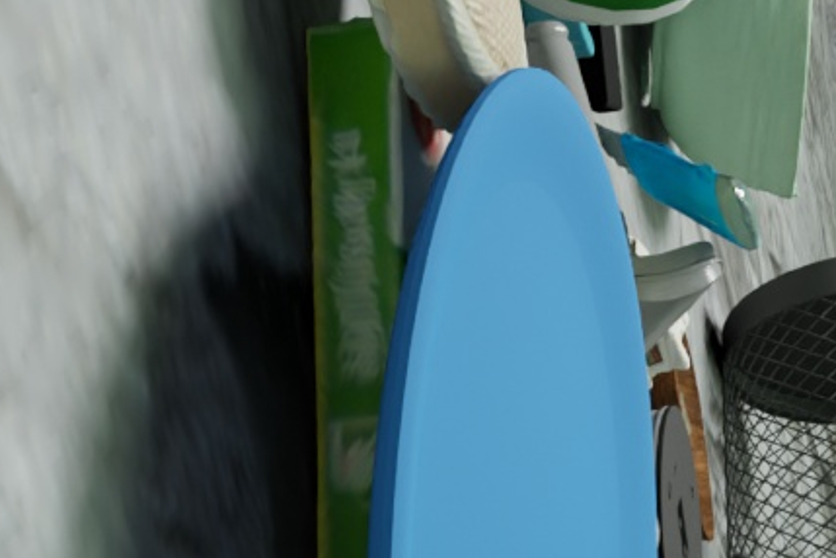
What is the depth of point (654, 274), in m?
0.580
